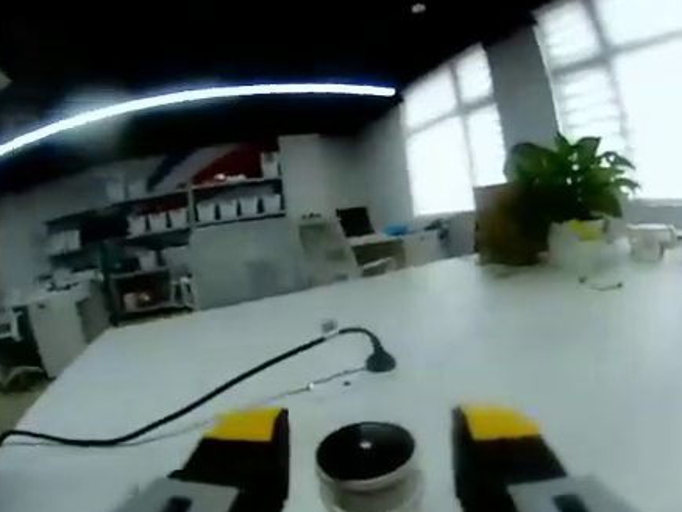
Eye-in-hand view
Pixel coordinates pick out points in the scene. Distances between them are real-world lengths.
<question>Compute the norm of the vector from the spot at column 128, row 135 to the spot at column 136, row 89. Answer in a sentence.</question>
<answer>I get 171.1 centimetres.</answer>
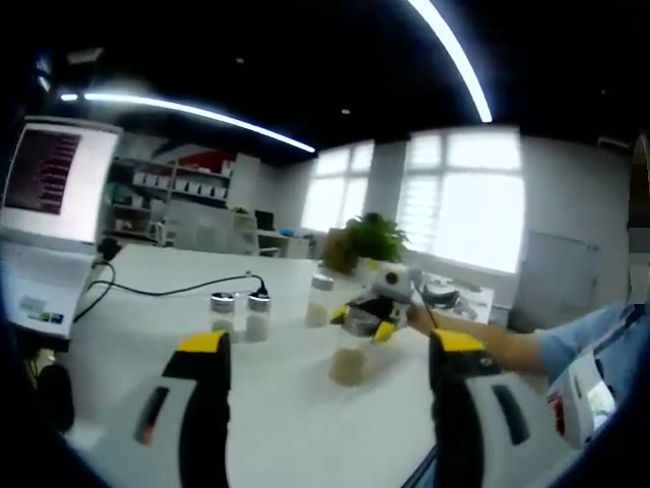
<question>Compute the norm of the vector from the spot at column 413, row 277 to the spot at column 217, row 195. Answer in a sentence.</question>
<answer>I get 499.9 centimetres.</answer>
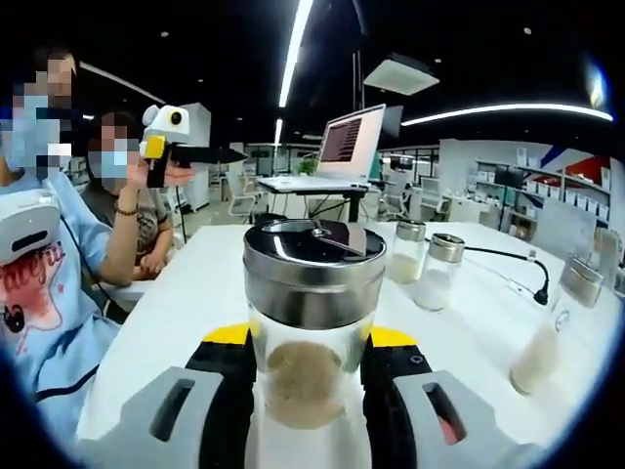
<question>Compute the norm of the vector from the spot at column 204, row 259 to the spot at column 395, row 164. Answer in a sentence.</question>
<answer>I get 502.9 centimetres.</answer>
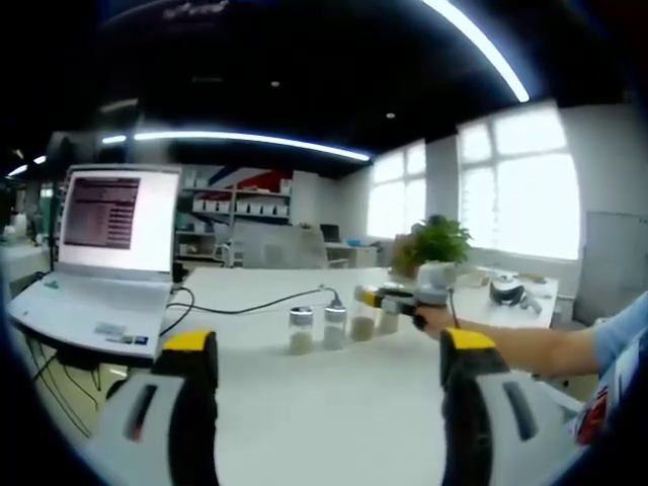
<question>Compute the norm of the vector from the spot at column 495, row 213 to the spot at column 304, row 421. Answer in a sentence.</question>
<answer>I get 273.2 centimetres.</answer>
